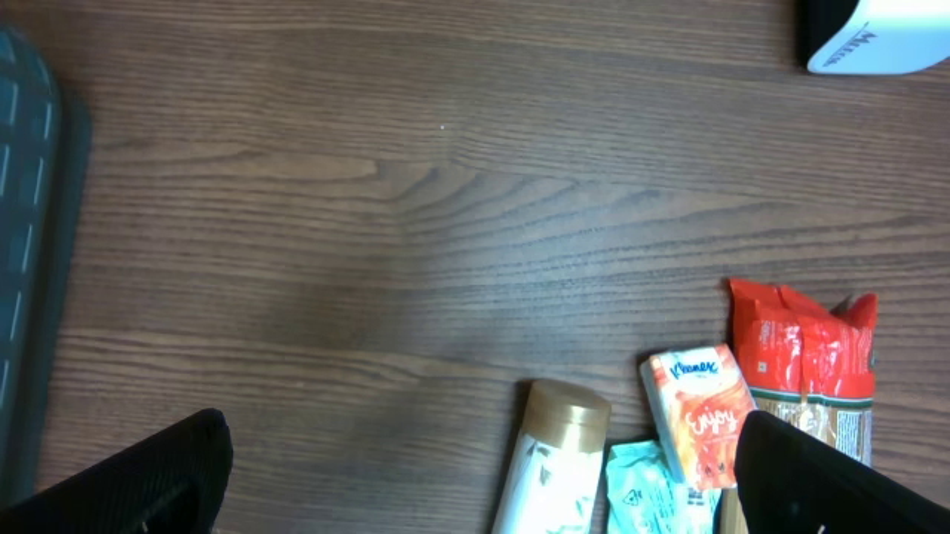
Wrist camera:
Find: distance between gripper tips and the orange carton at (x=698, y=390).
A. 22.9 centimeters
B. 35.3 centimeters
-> A
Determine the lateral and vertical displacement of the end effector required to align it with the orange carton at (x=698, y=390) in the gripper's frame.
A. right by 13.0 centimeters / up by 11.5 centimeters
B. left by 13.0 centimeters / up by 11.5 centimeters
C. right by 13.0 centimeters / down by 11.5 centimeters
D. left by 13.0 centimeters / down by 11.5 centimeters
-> C
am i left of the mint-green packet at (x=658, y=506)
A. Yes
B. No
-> A
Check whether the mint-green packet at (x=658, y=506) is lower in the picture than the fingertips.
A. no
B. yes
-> B
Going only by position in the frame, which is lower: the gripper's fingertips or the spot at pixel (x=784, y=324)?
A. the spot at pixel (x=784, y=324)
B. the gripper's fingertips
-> B
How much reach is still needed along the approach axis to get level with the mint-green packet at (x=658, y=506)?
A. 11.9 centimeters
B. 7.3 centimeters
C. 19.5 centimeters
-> A
